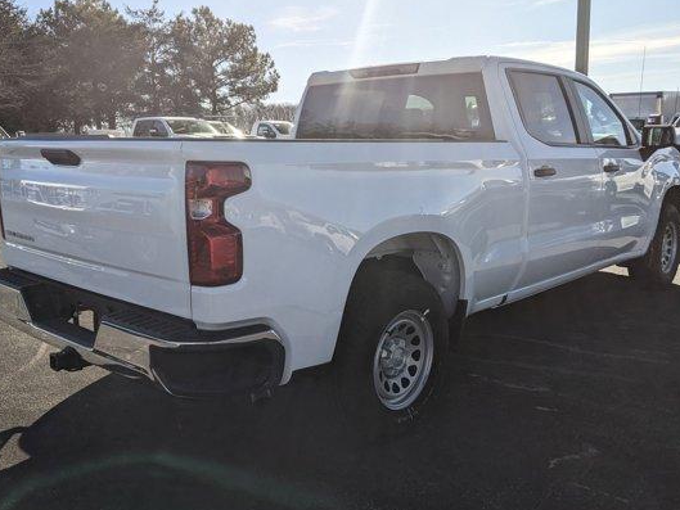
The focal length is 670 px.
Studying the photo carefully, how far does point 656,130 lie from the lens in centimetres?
585

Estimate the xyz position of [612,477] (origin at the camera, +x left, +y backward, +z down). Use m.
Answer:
(-1.25, -3.11, 1.02)

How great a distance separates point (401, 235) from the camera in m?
3.39

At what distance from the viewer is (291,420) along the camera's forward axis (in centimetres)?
374

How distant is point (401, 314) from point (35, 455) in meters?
1.93

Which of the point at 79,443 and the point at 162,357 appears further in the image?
the point at 79,443

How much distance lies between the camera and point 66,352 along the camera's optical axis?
3.22m

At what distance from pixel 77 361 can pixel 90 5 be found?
168 feet

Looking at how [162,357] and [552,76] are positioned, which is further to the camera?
[552,76]

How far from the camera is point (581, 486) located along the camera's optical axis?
3.04 m

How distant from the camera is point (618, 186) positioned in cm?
540

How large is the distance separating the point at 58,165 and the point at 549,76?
11.1ft

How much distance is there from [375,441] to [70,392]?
1.94 m

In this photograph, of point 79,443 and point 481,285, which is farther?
point 481,285

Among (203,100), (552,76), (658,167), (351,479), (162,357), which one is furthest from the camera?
(203,100)

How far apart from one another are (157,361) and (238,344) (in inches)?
12.5

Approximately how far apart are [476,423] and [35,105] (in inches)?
1732

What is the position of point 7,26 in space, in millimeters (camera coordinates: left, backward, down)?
(15381, -31048, -10569)

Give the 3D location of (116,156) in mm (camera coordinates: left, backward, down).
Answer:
(951, -2861, -420)

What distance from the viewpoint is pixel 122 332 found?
8.90 feet

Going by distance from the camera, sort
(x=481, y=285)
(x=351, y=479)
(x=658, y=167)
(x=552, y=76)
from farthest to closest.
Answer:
(x=658, y=167)
(x=552, y=76)
(x=481, y=285)
(x=351, y=479)

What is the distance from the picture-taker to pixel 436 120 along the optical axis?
4628mm

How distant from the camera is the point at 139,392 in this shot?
409 cm
